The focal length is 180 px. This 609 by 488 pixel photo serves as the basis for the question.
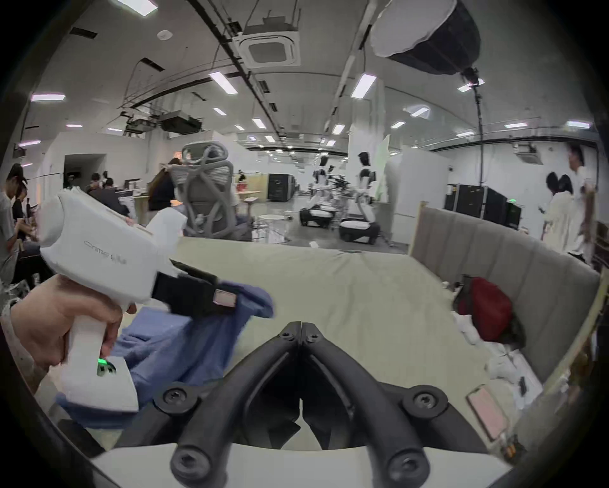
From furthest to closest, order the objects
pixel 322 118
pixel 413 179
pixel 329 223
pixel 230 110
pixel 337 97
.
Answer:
1. pixel 322 118
2. pixel 230 110
3. pixel 337 97
4. pixel 329 223
5. pixel 413 179

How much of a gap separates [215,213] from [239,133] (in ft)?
24.500

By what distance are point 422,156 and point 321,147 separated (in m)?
5.775

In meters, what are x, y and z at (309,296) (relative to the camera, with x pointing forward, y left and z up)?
(0.610, -0.017, -0.180)

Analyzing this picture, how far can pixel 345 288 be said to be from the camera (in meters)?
0.675

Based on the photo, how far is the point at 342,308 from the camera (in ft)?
1.813

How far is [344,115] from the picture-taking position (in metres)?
5.653

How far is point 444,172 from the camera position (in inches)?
93.66

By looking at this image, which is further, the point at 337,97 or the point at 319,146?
the point at 319,146

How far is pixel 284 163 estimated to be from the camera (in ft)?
23.721

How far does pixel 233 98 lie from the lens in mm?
4985

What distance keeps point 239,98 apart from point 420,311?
7.690 m

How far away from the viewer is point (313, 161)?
23.635 ft

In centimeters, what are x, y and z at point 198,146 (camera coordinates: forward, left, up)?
(93.6, 69.2, 63.9)

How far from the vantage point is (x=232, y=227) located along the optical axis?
4.402 feet

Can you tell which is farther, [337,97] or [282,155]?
[282,155]

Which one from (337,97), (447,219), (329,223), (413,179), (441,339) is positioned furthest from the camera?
(337,97)

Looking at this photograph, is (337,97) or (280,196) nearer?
(337,97)

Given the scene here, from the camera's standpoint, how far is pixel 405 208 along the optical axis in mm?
2753

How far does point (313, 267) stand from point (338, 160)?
7.295 metres

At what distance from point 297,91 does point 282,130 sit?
81.73 inches

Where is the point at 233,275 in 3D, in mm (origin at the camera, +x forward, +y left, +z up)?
(692, 286, -128)

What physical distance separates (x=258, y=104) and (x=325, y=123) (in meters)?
2.924
